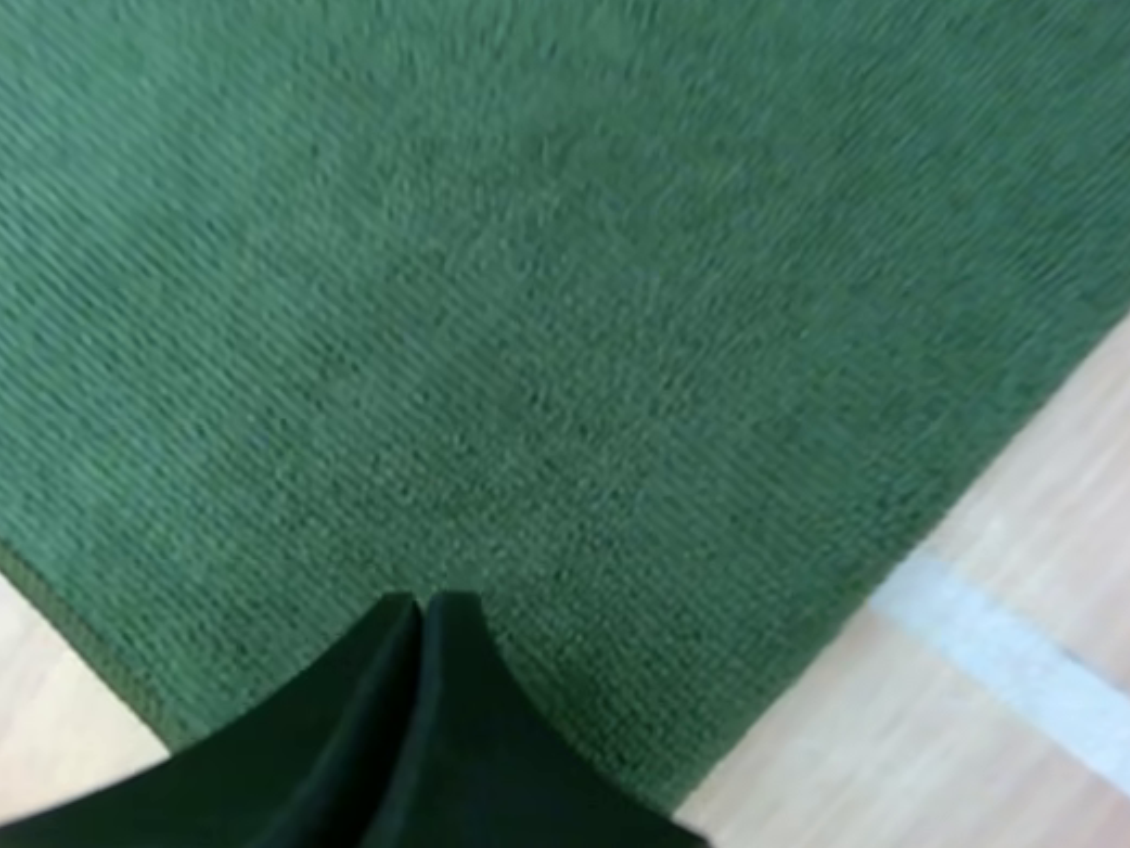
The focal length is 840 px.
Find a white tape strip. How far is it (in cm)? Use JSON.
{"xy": [1111, 734], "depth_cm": 12.3}
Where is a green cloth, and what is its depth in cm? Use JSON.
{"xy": [591, 250], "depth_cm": 12.5}
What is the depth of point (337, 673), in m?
0.087
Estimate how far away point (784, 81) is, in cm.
12.1
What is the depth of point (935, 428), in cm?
11.4
